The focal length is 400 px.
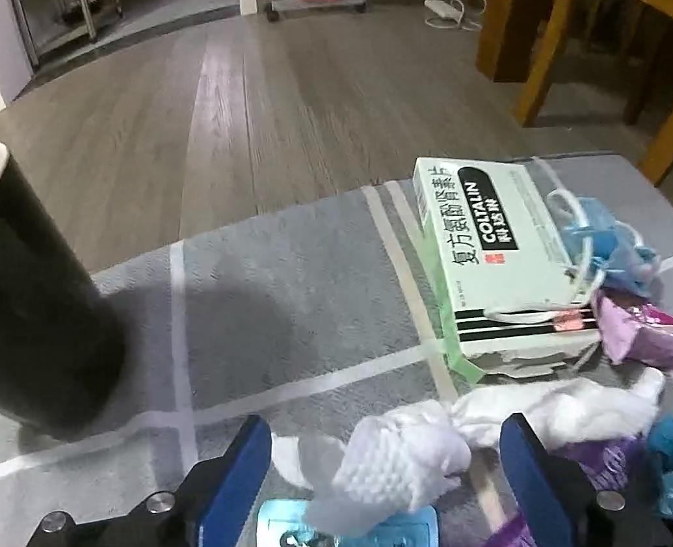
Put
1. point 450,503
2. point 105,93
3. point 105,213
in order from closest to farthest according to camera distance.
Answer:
point 450,503 < point 105,213 < point 105,93

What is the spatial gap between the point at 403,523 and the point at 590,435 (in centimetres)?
7.8

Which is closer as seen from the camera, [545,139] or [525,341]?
[525,341]

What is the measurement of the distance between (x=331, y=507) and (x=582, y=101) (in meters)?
1.086

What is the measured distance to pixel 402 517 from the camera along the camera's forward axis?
0.127m

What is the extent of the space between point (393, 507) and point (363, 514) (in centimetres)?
1.0

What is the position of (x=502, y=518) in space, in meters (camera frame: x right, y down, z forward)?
(0.064, 0.096, 0.126)

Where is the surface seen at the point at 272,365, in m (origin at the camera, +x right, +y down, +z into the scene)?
(-0.029, 0.040, 0.171)

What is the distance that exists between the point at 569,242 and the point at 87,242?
66.0 centimetres

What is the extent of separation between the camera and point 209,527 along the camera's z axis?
0.214 feet

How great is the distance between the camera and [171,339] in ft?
0.588

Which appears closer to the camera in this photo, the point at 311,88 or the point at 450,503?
the point at 450,503

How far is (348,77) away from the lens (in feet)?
2.763

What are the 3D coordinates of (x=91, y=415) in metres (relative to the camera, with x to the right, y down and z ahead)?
(-0.117, 0.061, 0.154)

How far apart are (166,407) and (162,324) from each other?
0.142 ft

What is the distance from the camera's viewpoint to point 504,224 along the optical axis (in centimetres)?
19.3

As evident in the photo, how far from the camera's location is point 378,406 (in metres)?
0.158

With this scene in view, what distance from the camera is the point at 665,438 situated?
0.114 meters

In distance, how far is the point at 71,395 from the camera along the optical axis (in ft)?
0.457

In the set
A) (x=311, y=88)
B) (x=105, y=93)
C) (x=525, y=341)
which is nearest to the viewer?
(x=525, y=341)

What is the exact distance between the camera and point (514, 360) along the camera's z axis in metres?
0.155

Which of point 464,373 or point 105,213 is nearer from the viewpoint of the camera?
point 464,373

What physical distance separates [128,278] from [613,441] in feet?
0.800
